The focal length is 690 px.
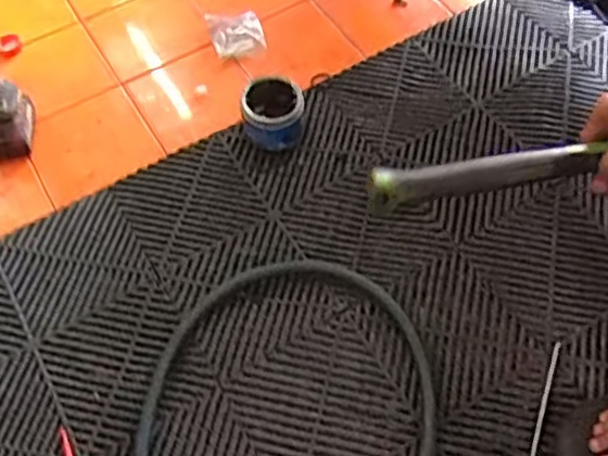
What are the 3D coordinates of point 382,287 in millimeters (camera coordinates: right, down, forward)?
(115, 86, 1009)

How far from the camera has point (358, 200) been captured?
110.1 cm

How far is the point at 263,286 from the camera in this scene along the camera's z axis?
3.335ft

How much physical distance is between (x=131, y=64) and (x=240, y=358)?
713mm

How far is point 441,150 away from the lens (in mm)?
1140

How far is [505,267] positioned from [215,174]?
19.00 inches

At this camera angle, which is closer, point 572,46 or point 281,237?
point 281,237

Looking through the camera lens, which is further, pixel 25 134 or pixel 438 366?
pixel 25 134

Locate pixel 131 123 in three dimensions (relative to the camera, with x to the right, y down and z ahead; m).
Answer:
(-0.320, -0.195, 1.295)

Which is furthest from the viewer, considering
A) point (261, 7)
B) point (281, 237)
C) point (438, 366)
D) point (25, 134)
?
point (261, 7)

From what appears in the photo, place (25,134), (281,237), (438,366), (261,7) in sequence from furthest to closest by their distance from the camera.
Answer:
(261,7) > (25,134) > (281,237) > (438,366)

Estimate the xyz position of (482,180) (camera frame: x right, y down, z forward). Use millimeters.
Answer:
(141, -37, 546)

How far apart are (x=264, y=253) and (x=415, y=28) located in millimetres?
552

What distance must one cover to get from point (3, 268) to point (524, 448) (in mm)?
804

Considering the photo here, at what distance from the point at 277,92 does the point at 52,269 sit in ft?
1.483

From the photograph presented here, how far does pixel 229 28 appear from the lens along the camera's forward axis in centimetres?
128.1

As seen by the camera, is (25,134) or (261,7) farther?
(261,7)

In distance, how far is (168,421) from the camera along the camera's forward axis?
92.7cm

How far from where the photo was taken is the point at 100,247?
108.2 centimetres

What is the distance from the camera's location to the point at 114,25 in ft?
4.674

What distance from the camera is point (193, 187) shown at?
1.132 metres

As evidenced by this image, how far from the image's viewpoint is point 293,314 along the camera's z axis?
39.15 inches

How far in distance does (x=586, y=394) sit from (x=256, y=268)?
1.595 ft
